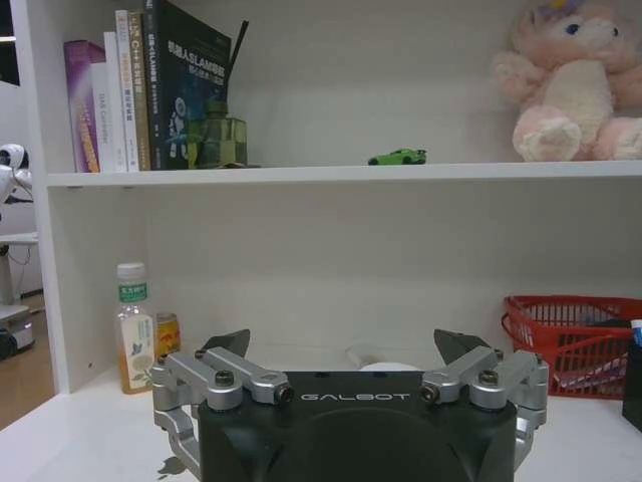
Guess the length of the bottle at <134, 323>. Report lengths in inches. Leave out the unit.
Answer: 8.0
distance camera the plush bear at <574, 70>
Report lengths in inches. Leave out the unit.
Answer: 22.5
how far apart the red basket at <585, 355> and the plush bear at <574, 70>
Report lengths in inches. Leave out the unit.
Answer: 16.4
